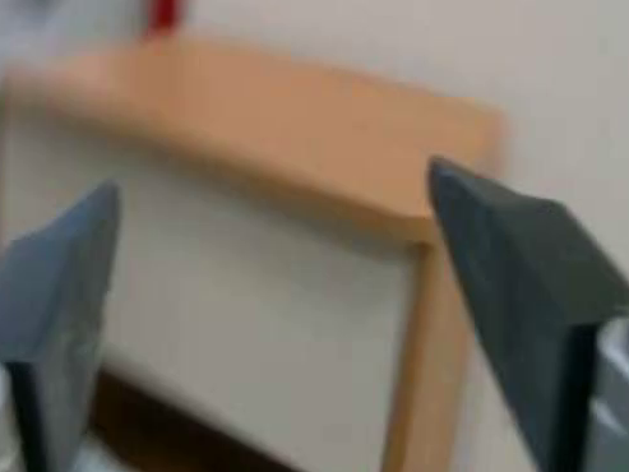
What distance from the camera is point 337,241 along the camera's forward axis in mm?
425

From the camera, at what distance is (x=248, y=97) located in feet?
1.835

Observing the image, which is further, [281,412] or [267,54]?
[267,54]

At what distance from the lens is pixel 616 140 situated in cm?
68.6

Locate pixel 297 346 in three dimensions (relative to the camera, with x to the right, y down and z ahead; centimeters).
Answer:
(-1.4, 5.9, 46.0)

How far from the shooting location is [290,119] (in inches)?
20.83

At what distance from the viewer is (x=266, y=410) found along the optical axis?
1.594 feet

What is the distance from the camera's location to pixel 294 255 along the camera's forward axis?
0.442 metres

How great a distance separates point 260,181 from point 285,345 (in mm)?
95

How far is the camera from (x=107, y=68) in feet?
1.820

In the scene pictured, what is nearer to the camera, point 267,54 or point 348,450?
point 348,450

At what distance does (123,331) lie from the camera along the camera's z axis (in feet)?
1.731

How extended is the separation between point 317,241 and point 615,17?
0.413m

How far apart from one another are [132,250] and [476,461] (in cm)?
52.8

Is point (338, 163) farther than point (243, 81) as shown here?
No

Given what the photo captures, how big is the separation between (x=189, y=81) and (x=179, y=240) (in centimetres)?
14.5

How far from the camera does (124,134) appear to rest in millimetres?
470

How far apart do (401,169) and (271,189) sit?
10.3 cm

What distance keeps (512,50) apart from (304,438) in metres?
0.409

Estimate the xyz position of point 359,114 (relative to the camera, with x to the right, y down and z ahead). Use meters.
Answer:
(0.040, -0.085, 0.579)

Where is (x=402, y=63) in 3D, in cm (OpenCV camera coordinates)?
(10.2, -15.3, 73.8)
